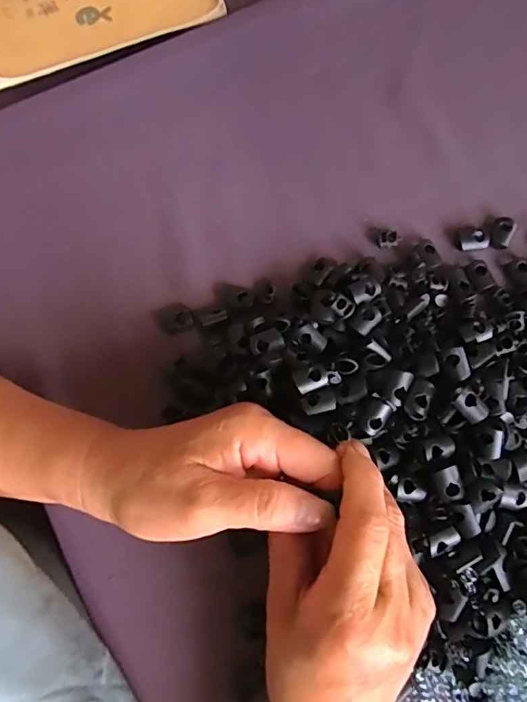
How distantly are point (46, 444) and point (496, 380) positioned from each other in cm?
24.2

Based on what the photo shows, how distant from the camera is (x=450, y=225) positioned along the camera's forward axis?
1.101ft

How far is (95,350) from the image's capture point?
1.085ft

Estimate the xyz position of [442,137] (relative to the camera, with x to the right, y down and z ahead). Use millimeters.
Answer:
(131, -155, 358)

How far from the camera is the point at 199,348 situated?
323 millimetres

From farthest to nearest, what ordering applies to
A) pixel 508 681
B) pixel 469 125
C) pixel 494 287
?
pixel 469 125 > pixel 494 287 > pixel 508 681

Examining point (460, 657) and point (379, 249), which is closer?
point (460, 657)

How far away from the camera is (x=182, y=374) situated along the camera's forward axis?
0.320 m

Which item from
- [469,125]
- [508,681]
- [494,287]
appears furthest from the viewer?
[469,125]

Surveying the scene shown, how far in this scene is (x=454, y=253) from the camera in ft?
1.085

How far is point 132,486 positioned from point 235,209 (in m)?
0.208

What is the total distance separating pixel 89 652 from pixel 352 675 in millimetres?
135

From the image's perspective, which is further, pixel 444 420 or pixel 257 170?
pixel 257 170

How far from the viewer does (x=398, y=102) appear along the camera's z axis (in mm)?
365

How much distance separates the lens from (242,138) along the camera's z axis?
363mm

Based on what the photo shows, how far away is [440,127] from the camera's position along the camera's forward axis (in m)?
0.360

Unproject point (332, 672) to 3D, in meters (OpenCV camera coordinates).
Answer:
(0.027, 0.126, 0.189)

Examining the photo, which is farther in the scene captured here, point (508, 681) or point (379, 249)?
point (379, 249)

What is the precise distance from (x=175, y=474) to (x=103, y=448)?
46 millimetres

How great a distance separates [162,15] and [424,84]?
0.211m

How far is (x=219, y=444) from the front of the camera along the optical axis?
22.1 centimetres

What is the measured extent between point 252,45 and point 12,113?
0.181 m

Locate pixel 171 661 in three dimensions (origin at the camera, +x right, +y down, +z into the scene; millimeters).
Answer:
(-53, 183, 293)
